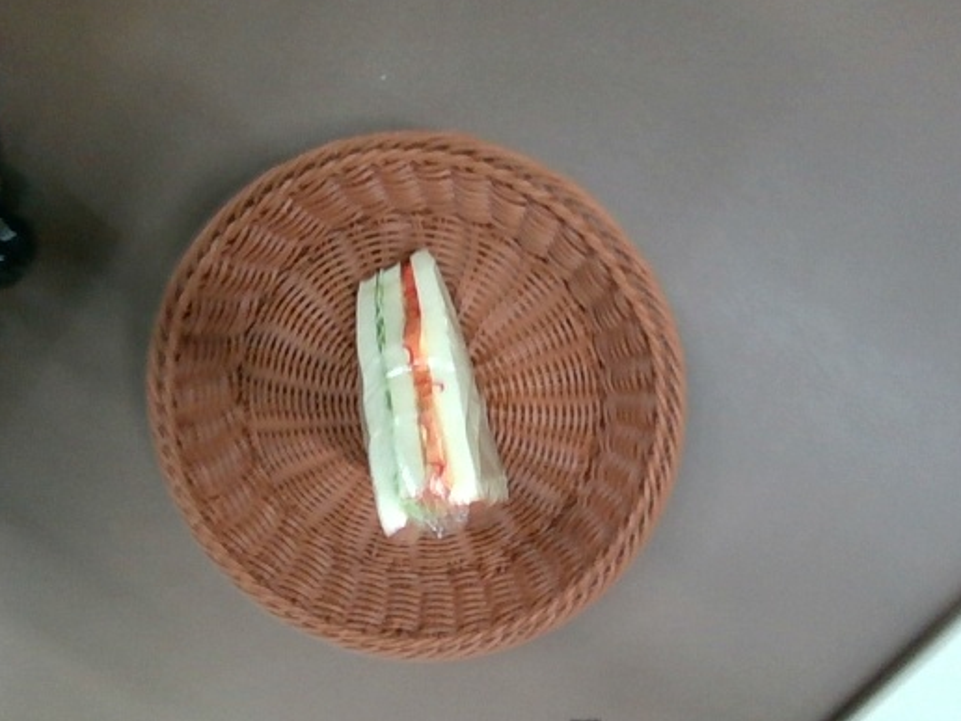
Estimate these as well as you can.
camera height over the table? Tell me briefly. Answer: It's 435 mm up.
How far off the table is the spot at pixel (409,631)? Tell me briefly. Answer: Its height is 47 mm.
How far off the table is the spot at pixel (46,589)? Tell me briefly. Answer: Its height is 0 mm.
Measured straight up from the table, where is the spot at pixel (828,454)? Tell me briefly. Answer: It's 0 mm up.
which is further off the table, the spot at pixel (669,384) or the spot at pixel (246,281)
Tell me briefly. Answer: It's the spot at pixel (669,384).
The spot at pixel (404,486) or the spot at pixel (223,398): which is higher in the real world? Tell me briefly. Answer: The spot at pixel (404,486) is higher.
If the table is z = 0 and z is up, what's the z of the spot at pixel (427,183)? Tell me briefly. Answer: It's 34 mm up.
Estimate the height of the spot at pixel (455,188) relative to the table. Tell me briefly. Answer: Its height is 36 mm.
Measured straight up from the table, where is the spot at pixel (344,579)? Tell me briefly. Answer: Its height is 27 mm.
